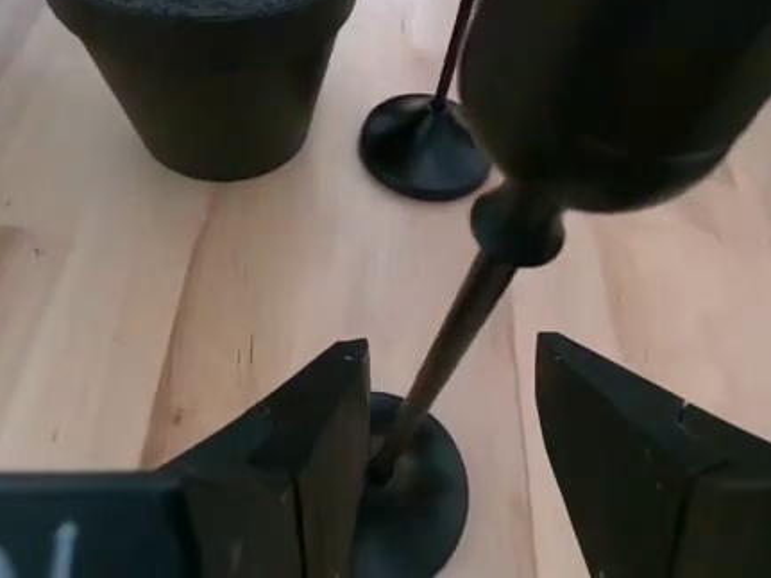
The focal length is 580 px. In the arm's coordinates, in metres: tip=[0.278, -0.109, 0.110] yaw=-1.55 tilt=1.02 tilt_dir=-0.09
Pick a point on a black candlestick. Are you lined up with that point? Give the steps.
Black candlestick: pixel (421, 156)
Spot straight below the gripper: (379, 509)
Error right in the image ~ 0.014 m
Error up in the image ~ 0.165 m
Image right, in the arm's axes = (cos(yaw), sin(yaw)) = (cos(-1.55), sin(-1.55)) = (0.021, -1.000)
Image up, in the arm's axes = (-sin(yaw), cos(yaw)) = (1.000, 0.021)
Move = error right * image right + error up * image up = 0.014 * (0.021, -1.000) + 0.165 * (1.000, 0.021) = (0.165, -0.011) m
Goal = tip + move = (0.278, -0.109) + (0.165, -0.011) = (0.443, -0.120) m
Length of the move = sqrt(0.165**2 + (-0.011)**2) = 0.165 m
Lined up (within 0.02 m)? 0.165 >= 0.02, so no
